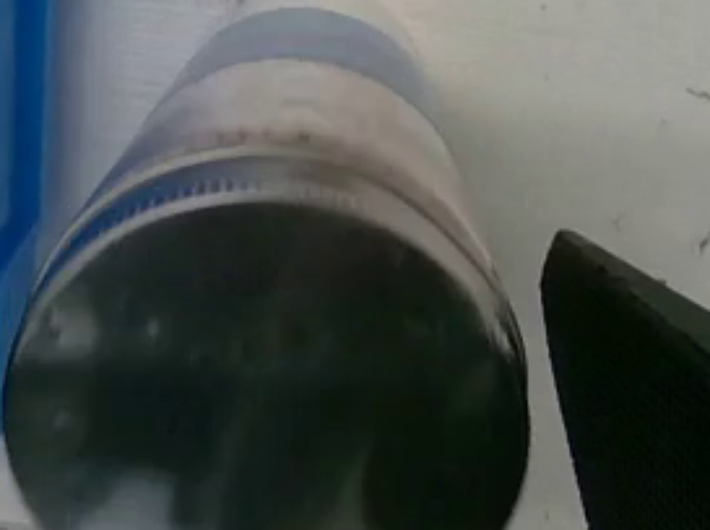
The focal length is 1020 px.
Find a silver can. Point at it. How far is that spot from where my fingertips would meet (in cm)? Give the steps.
Where the fingertips would meet: pixel (235, 253), depth: about 14.9 cm
Silver can: pixel (263, 409), depth: about 10.5 cm
Forward = object depth - fingertip depth = 10.5 - 14.9 = -4.4 cm
Right of the fingertips: about 0.5 cm
Down from the fingertips: about 1.1 cm
Straight-line distance = sqrt(forward^2 + right^2 + down^2) = sqrt((-4.4)^2 + 0.5^2 + 1.1^2) = 4.6 cm
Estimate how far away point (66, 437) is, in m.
0.108
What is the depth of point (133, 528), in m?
0.110
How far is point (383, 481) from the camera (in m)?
0.107
